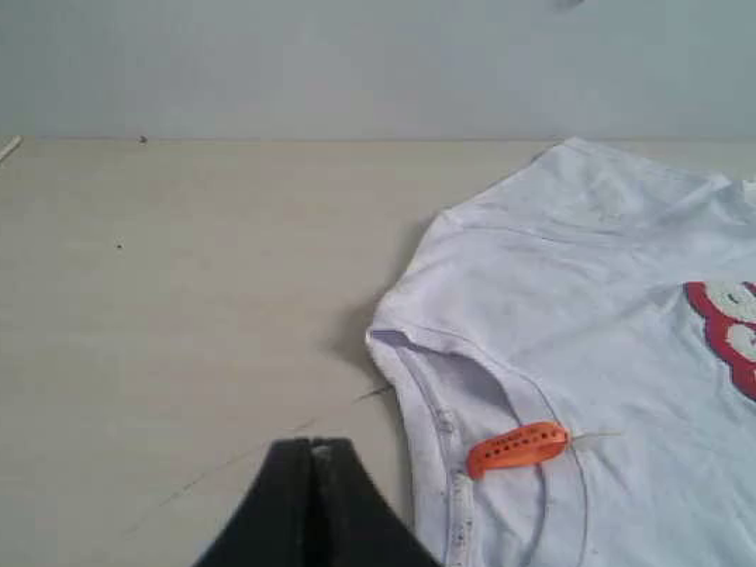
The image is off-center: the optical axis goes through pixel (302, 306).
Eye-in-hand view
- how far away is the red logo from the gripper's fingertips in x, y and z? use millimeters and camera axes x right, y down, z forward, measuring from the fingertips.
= (255, -34, 305)
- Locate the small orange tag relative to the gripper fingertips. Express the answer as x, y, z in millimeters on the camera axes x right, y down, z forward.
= (108, 33, 211)
